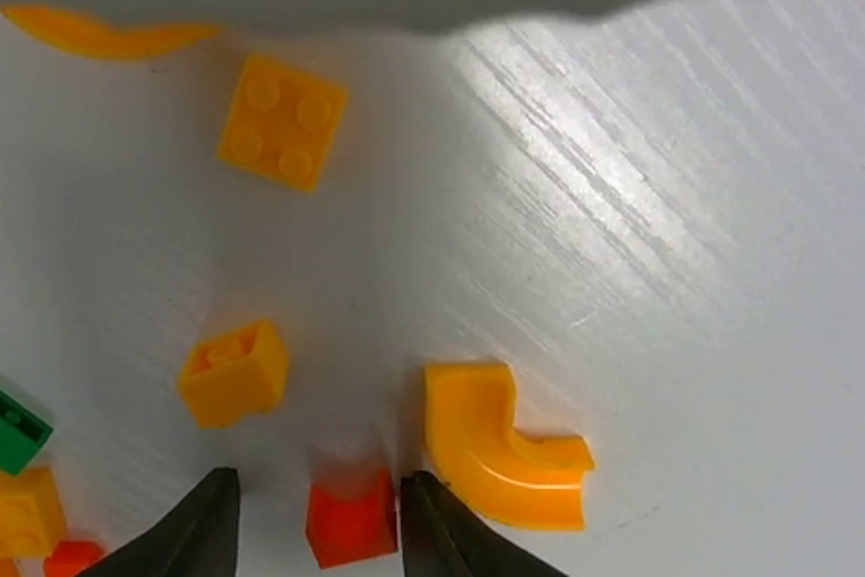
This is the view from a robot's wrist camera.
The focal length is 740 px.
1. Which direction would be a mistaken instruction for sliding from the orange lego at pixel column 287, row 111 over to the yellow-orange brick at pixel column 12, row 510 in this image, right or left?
right
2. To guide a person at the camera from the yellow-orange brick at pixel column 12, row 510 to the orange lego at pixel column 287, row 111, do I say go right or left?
right
